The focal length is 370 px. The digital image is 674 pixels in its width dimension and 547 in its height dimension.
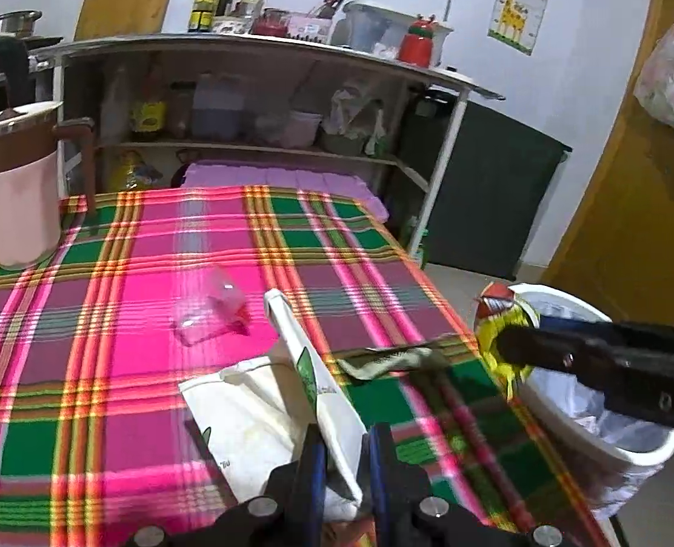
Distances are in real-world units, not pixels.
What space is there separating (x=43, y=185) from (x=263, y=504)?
30.7cm

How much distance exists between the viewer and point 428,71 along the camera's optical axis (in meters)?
0.797

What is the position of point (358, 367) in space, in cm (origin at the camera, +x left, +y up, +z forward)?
(-1.3, -5.8, 22.8)

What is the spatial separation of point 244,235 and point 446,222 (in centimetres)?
117.5

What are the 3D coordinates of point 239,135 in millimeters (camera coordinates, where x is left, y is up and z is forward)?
(299, 439, 1085)

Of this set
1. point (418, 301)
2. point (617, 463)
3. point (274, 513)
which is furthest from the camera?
point (418, 301)

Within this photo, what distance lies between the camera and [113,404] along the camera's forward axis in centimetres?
16.8

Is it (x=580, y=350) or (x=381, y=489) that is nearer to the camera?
(x=381, y=489)

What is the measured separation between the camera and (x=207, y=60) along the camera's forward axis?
0.980 meters

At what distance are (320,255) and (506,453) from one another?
227mm

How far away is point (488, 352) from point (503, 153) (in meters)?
1.323

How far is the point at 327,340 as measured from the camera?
0.814ft

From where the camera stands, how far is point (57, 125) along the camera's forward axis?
22.7 cm

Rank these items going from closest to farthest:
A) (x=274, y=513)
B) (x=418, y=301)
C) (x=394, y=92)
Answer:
(x=274, y=513)
(x=418, y=301)
(x=394, y=92)

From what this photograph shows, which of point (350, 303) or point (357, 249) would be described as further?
point (357, 249)

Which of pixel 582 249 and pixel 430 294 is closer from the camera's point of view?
pixel 430 294

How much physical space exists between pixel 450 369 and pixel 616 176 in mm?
1526

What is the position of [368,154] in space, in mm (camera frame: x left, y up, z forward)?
(-100, 399, 1193)

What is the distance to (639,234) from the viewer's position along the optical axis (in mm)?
1096

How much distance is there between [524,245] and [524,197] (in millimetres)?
226

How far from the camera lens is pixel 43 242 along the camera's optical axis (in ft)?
0.834

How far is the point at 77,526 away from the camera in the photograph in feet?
0.351

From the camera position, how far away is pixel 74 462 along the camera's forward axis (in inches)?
5.24
